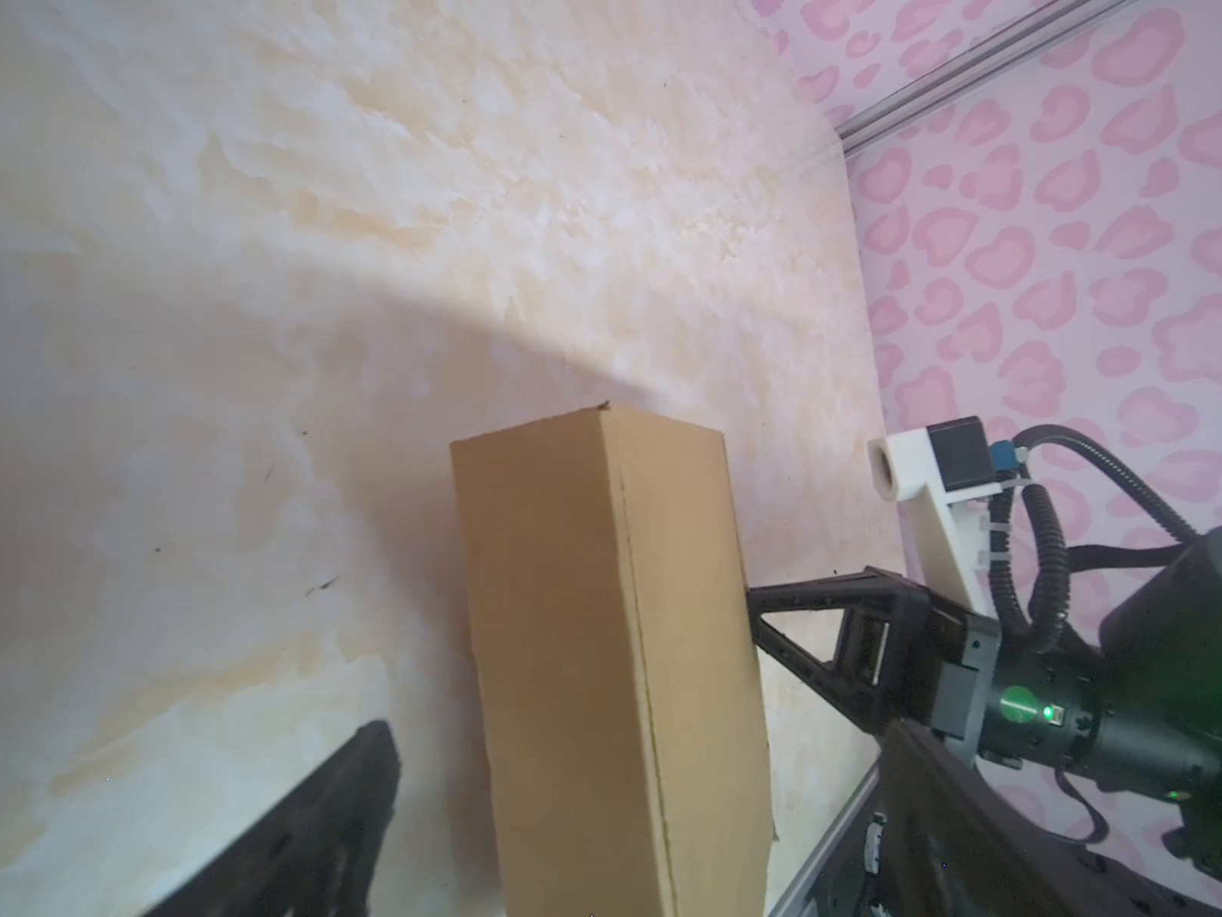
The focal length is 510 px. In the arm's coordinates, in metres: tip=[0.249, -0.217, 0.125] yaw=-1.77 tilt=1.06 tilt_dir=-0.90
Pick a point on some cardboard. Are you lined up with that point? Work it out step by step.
Cardboard: at (557, 635)
Going straight down, the gripper lands at: (357, 690)
Offset right in the picture ≈ 0.013 m
Offset up in the picture ≈ 0.018 m
Picture right, in the arm's axes = (cos(yaw), sin(yaw)) = (cos(-1.77), sin(-1.77)) = (-0.198, -0.980)
Picture up, in the arm's axes = (-sin(yaw), cos(yaw)) = (0.980, -0.198)
Move = offset right × picture right + offset up × picture up = 0.013 × (-0.198, -0.980) + 0.018 × (0.980, -0.198) = (0.015, -0.016) m
Target = tip + move = (0.249, -0.217) + (0.015, -0.016) = (0.264, -0.233) m
Length of the move = √(0.015² + (-0.016)²) = 0.022 m
Lined up (within 0.02 m)? 0.022 ≥ 0.02, so no
